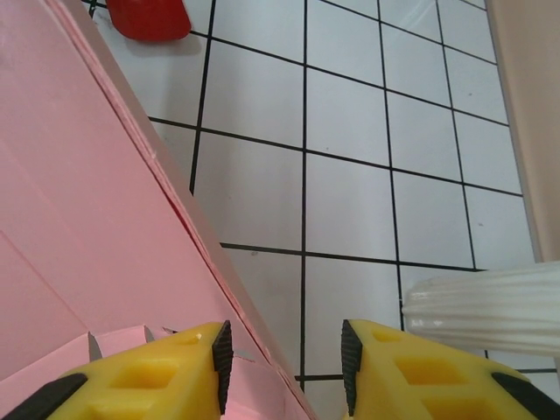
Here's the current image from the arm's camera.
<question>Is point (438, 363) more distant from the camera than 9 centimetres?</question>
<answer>No.</answer>
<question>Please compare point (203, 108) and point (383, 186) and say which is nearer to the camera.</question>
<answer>Point (203, 108).</answer>
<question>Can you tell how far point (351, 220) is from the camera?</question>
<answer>Approx. 32.7 centimetres.</answer>
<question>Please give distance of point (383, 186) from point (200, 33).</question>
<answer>Approx. 23.3 centimetres.</answer>
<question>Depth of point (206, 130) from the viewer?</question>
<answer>Approx. 30.1 centimetres.</answer>
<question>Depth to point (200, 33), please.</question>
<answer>Approx. 32.6 centimetres.</answer>
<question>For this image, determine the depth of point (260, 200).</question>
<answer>Approx. 30.0 centimetres.</answer>
